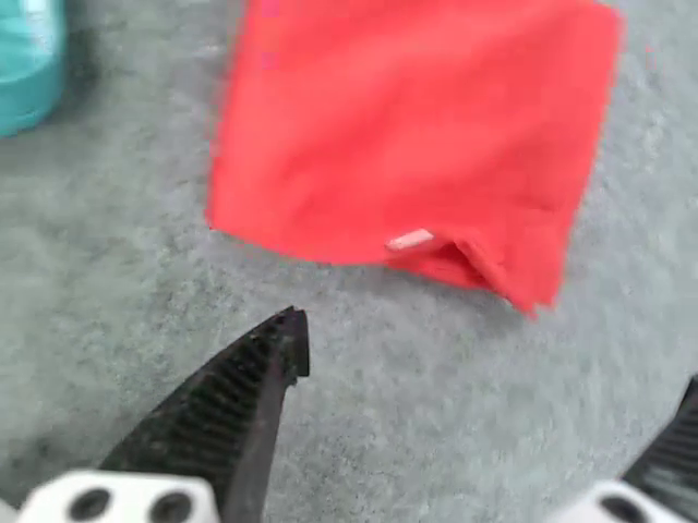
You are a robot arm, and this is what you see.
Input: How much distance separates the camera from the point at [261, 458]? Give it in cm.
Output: It's roughly 9.7cm from the lens.
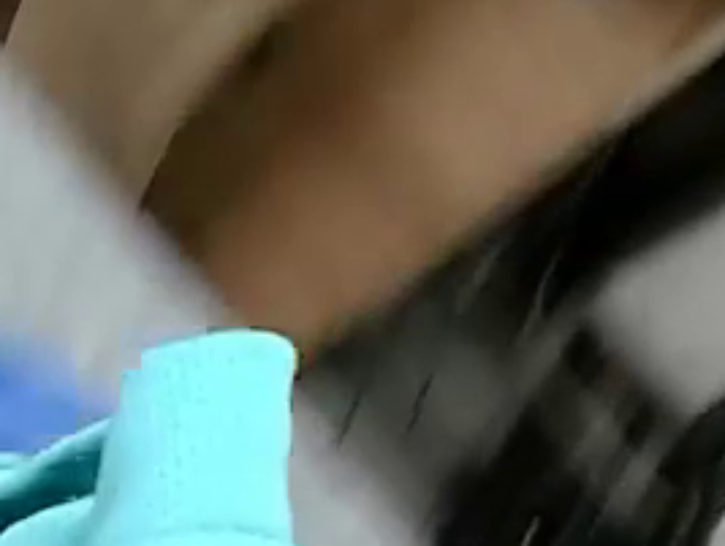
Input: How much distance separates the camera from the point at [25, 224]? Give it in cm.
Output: It's roughly 51.9cm from the lens.
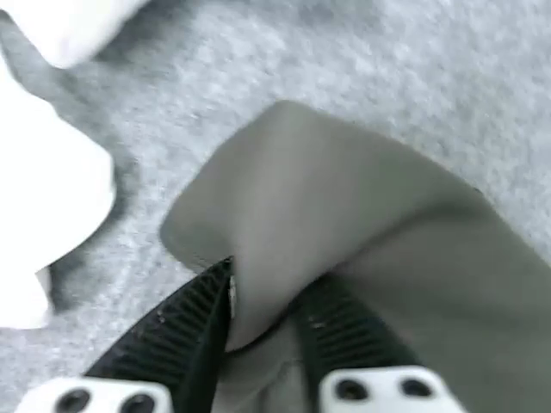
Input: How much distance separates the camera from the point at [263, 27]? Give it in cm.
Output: It's roughly 18.0cm from the lens.
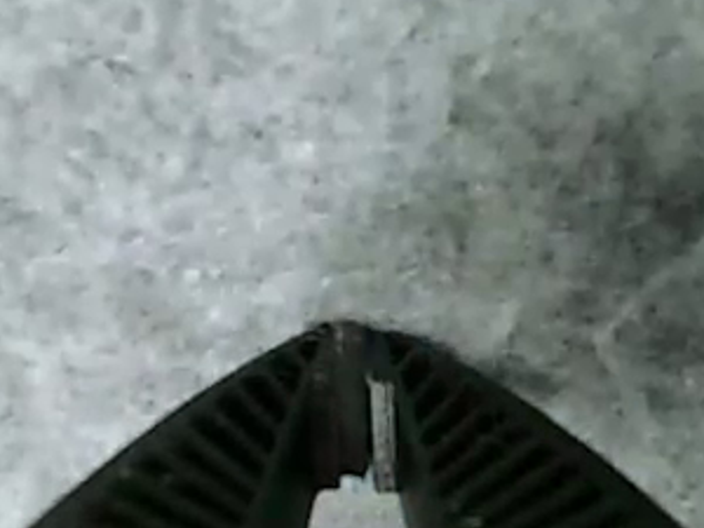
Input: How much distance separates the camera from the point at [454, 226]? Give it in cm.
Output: It's roughly 11.9cm from the lens.
